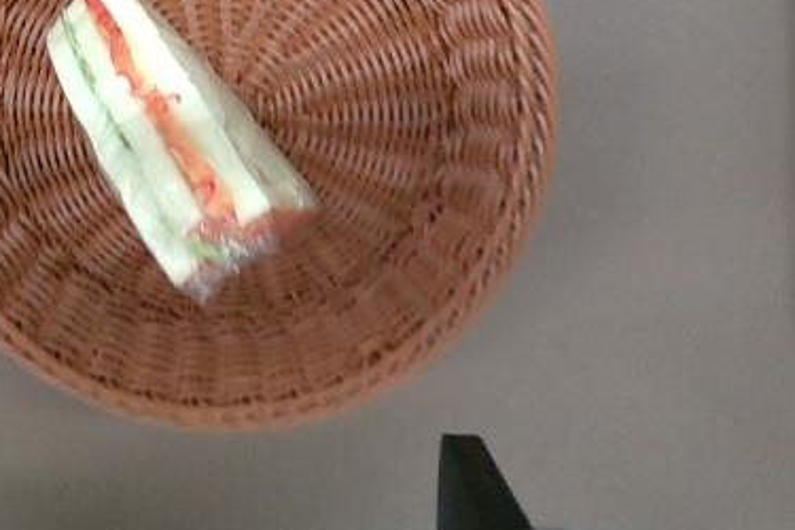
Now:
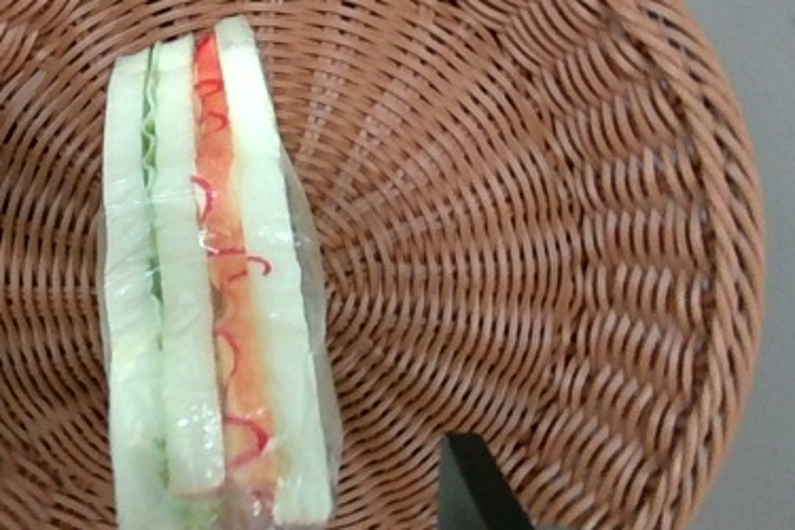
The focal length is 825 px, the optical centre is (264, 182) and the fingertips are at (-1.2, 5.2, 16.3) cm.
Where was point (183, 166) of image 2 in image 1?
[108, 70]
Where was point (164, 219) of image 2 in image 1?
[112, 105]
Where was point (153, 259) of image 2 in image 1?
[116, 129]
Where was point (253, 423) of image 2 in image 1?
[205, 180]
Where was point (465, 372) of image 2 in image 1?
[377, 152]
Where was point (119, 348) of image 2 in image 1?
[120, 184]
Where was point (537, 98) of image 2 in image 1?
out of view
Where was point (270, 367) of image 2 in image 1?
[199, 145]
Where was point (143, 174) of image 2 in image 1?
[90, 89]
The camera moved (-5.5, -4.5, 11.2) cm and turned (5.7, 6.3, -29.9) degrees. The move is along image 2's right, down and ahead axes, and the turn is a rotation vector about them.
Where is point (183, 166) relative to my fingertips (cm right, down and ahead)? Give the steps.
Match in image 1: (108, 70)
Lens distortion: small
Corrected for the turn = (108, 70) rotated by (-5.7, -6.3, 29.9) degrees = (76, 61)
Shift in x = 76 - 183 = -107 px
Pixels from centre = 76 - 264 = -188 px
Depth = (focal length · move right - pixels from centre · move ahead) / shift = (825 · (-5.5) - (-188) · 11.2) / (-107) = (-4537.5 - (-2105.6)) / (-107) = -2431.9 / (-107) = 22.7 cm
Right of the camera = (x - centre x) · depth / focal length = (183 - 264) · 22.7 / 825 = -2.2 cm
Down from the camera = (y - centre y) · depth / focal length = (166 - 182) · 22.7 / 825 = -0.4 cm
Offset = (right, down, depth) - fingertips = (-2.2, -0.4, 22.7) - (-1.2, 5.2, 16.3) = (-1.0, -5.6, 6.4) cm
Between the fingers? no
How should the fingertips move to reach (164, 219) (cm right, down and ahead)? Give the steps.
Match in image 1: (112, 105)
Lens distortion: small
Corrected for the turn = (112, 105) rotated by (-5.7, -6.3, 29.9) degrees = (61, 93)
Shift in y = 93 - 219 = -126 px
Pixels from centre = 93 - 182 = -89 px
Depth = (focal length · move down - pixels from centre · move ahead) / shift = (825 · (-4.5) - (-89) · 11.2) / (-126) = (-3712.5 - (-996.8)) / (-126) = -2715.7 / (-126) = 21.6 cm
Right of the camera = (x - centre x) · depth / focal length = (164 - 264) · 21.6 / 825 = -2.6 cm
Down from the camera = (y - centre y) · depth / focal length = (219 - 182) · 21.6 / 825 = 1.0 cm
Offset = (right, down, depth) - fingertips = (-2.6, 1.0, 21.6) - (-1.2, 5.2, 16.3) = (-1.4, -4.2, 5.3) cm
Between the fingers? no
